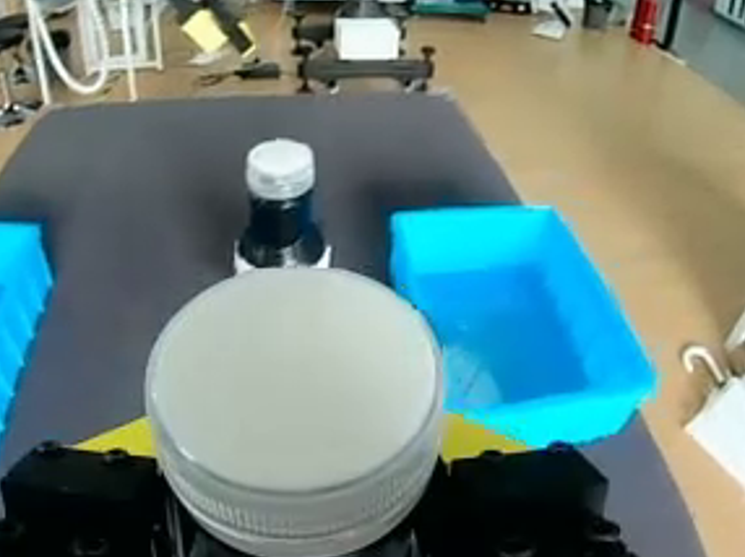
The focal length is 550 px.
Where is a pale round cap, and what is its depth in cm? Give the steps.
Pixel: (282, 162)
Endpoints: (246, 169), (313, 169)
Size in the image = 313 − 246 = 67 px
Physical size ≈ 4.1 cm
Distance = focal length × physical size ÷ size in the image = 550 × 4.1 ÷ 67 = 33.7 cm
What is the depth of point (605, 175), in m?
2.193
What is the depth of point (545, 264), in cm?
52.0
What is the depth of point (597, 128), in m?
2.540
